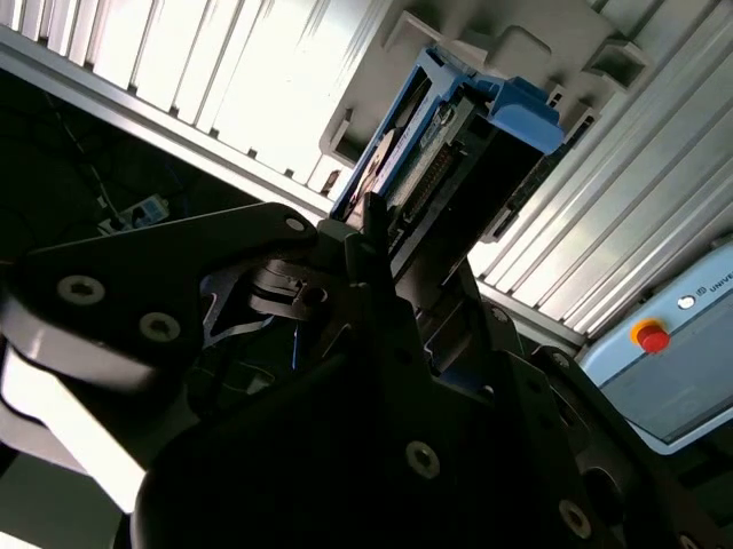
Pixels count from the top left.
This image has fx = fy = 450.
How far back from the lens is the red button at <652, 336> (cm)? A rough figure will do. The depth is 48 cm.
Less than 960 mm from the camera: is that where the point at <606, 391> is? yes
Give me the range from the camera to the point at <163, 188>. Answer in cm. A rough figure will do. Roughly 131 cm from the viewpoint.
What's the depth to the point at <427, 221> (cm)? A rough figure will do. Estimated at 14 cm.
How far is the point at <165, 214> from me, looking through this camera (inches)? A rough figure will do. Looks like 53 in.
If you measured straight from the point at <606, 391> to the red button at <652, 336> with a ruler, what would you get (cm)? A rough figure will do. About 10 cm apart.
